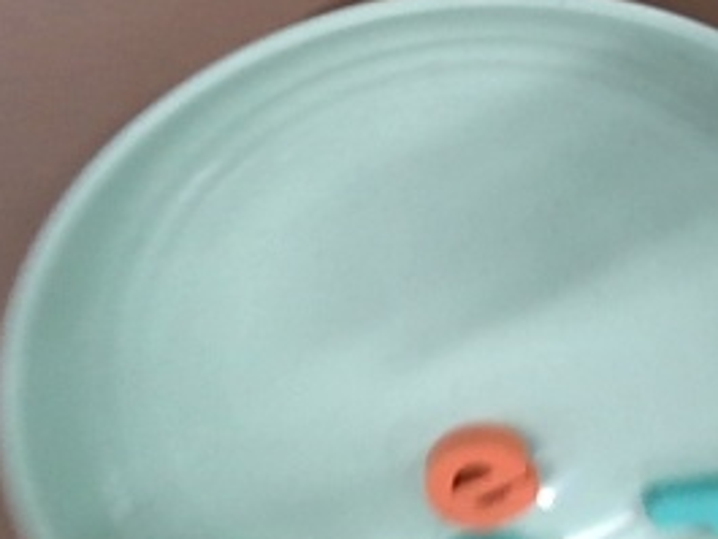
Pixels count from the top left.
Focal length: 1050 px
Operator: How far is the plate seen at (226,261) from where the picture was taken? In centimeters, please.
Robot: 23.0 cm
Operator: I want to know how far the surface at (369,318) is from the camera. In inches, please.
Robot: 9.3 in
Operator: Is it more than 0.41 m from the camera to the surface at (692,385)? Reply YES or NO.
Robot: NO
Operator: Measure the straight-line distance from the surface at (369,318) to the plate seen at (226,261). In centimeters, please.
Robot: 3.3 cm
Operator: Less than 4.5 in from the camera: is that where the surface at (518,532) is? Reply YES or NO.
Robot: NO
